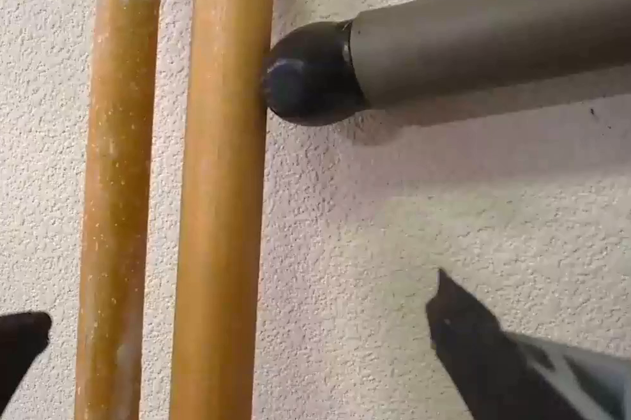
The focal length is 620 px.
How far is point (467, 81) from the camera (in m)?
0.187
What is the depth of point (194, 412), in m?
0.210
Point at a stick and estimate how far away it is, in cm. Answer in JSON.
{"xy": [221, 198], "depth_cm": 21.5}
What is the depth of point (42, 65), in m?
0.346
